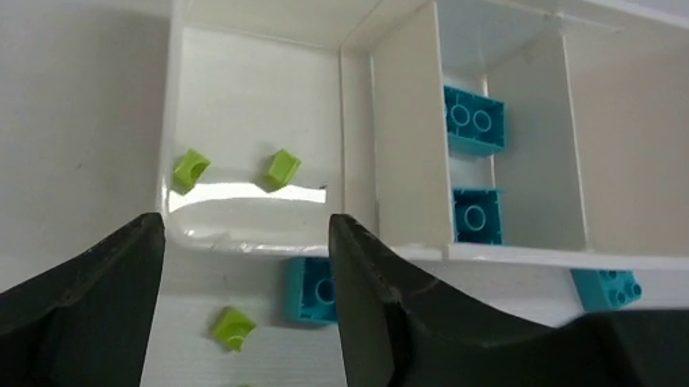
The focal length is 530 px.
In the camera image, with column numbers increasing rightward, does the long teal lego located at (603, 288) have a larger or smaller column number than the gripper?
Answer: larger
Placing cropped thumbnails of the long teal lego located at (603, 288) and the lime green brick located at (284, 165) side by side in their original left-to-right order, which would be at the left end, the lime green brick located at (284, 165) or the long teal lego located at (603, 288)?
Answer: the lime green brick
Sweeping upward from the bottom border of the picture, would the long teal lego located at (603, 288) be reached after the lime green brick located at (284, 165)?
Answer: no
